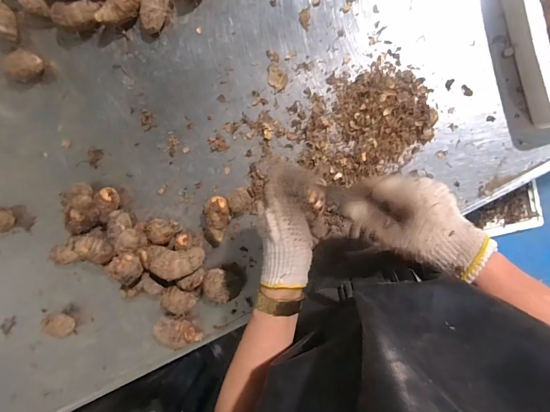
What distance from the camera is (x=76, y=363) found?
0.650 m

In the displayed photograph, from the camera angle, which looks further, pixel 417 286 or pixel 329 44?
pixel 329 44

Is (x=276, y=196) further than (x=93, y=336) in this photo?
No

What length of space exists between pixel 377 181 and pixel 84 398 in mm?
699

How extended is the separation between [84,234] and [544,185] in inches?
56.39

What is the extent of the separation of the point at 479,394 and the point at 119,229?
532 mm

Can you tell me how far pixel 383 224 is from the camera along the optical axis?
337 mm

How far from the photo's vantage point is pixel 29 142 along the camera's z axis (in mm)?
619

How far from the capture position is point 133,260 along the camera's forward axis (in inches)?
20.76

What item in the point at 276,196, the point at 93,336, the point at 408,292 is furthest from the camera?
the point at 93,336

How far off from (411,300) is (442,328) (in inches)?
1.36

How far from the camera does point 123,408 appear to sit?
29.17 inches

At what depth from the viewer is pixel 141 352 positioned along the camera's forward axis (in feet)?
2.100

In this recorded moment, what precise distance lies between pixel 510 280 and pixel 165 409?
23.70 inches

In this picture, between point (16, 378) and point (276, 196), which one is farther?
point (16, 378)

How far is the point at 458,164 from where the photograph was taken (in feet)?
1.634

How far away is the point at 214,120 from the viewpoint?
0.551m

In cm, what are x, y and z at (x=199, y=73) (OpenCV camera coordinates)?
(-12.2, -21.5, 54.4)

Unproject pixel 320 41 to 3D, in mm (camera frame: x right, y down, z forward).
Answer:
(70, -253, 509)

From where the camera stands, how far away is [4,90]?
608mm

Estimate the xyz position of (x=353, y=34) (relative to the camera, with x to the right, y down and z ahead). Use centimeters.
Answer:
(11.9, -26.0, 50.2)

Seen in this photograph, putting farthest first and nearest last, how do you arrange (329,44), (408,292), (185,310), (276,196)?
(185,310) → (329,44) → (276,196) → (408,292)

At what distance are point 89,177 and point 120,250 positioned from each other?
15.6cm
